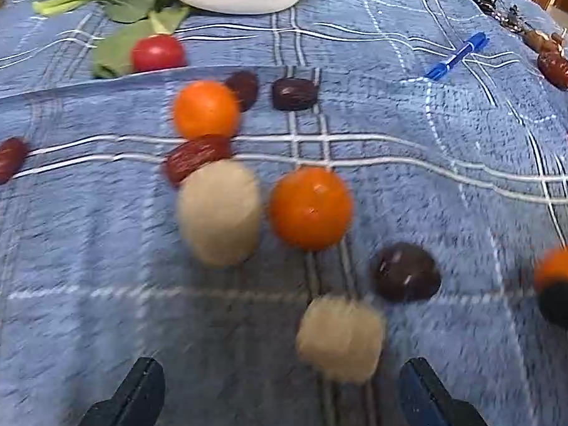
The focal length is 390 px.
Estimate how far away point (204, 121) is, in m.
0.167
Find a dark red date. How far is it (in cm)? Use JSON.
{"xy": [10, 153], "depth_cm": 16.4}
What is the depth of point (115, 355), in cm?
13.2
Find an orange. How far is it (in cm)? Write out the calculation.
Position in the image: (309, 201)
Endpoints: (272, 190), (348, 225)
Size in the image = √((348 - 272)² + (225 - 190)²) = 84 px
Physical size ≈ 3.3 cm
Depth = focal length × physical size / size in the image = 390 × 3.3 / 84 = 15.3 cm
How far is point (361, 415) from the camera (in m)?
0.130
